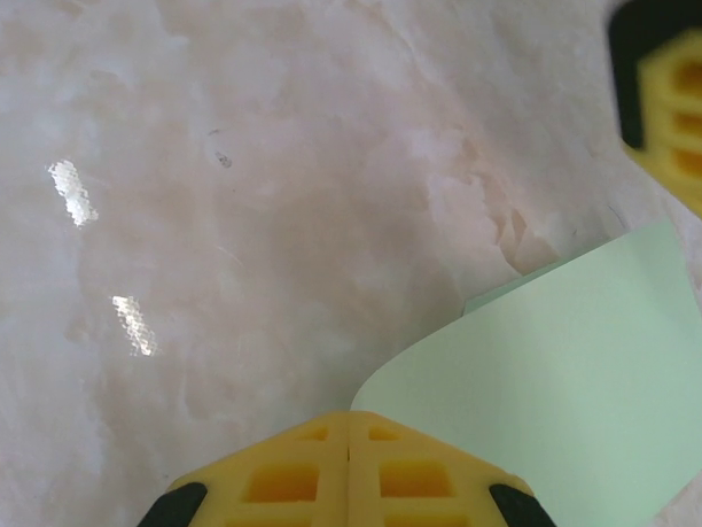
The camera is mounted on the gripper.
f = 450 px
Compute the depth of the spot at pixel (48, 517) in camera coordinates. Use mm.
104 millimetres
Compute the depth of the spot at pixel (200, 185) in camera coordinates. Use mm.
140 millimetres
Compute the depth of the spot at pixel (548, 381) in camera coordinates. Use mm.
152 millimetres
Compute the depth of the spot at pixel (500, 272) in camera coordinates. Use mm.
182 millimetres
